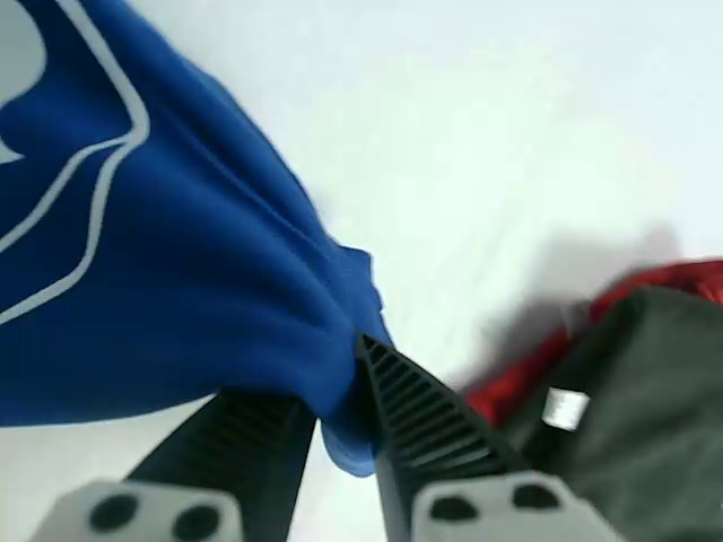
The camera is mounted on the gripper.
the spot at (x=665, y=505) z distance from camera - 206 mm
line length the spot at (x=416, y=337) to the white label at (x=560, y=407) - 63 mm
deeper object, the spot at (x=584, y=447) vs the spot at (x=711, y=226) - the spot at (x=711, y=226)
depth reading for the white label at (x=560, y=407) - 196 mm
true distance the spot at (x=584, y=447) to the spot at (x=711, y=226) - 147 mm
